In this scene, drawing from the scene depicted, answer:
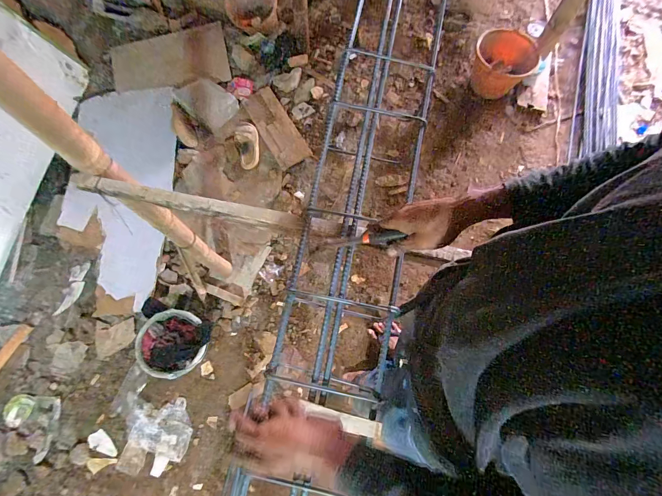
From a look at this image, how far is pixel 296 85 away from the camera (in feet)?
5.58

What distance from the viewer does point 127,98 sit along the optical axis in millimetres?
1687

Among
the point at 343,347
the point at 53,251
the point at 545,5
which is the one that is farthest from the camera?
the point at 545,5

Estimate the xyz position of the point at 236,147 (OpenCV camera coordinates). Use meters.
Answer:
(-0.450, -0.481, 1.576)

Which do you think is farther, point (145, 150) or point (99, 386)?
point (145, 150)

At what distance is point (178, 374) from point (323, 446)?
1033mm

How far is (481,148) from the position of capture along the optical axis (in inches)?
58.47

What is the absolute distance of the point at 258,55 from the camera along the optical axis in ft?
5.91

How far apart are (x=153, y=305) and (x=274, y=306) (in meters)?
0.48

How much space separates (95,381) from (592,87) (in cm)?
264.0

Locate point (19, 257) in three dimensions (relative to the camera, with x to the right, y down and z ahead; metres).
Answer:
(-1.417, 0.043, 1.499)

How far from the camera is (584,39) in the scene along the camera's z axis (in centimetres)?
162.5

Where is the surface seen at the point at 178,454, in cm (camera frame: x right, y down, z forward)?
(-58.8, 79.5, 126.8)

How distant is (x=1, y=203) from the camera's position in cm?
146.3

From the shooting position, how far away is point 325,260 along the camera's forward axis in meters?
1.43

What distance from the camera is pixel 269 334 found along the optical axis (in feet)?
4.47

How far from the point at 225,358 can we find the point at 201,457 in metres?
0.37

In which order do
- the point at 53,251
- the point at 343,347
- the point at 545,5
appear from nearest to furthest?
1. the point at 343,347
2. the point at 53,251
3. the point at 545,5

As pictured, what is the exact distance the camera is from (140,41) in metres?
1.74

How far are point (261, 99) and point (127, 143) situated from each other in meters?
0.76

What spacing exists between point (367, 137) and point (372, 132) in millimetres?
30

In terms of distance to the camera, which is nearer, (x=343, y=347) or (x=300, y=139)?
(x=343, y=347)
